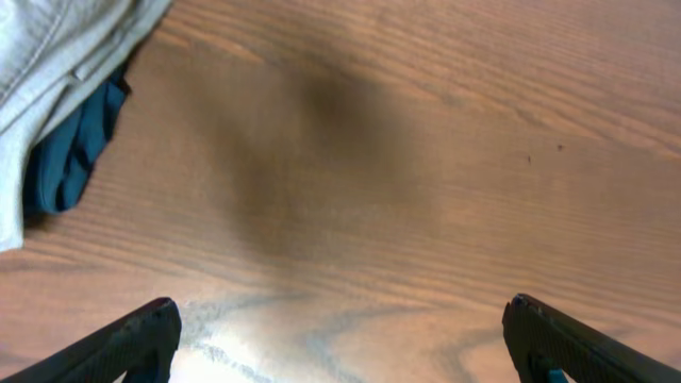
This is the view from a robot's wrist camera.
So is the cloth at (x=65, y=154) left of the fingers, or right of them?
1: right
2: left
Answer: 2
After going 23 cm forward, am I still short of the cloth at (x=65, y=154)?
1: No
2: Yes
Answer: 1
